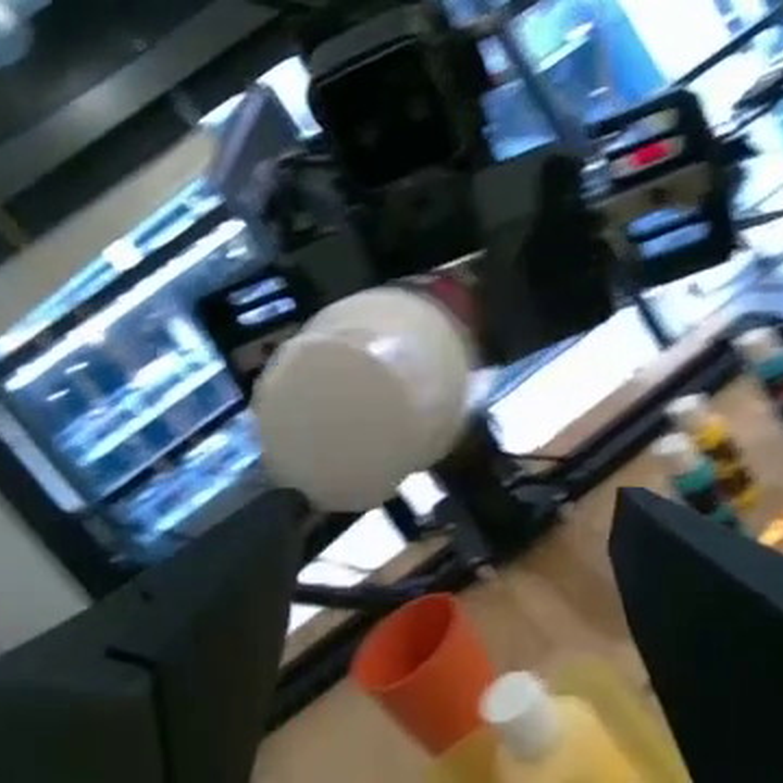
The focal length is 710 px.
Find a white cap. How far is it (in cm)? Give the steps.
Position in the image: (516, 703)
Opposite edges: (497, 734), (550, 695)
Apparent span = √((550 - 497)² + (734 - 695)²) = 66 px
Physical span ≈ 2.7 cm
Distance from the camera = focal length · physical span / apparent span = 710 · 2.7 / 66 = 29.0 cm
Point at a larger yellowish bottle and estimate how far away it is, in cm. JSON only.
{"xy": [560, 749], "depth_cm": 28.9}
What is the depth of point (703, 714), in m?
0.079
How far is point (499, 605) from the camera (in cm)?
68.0
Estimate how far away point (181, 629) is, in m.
0.063
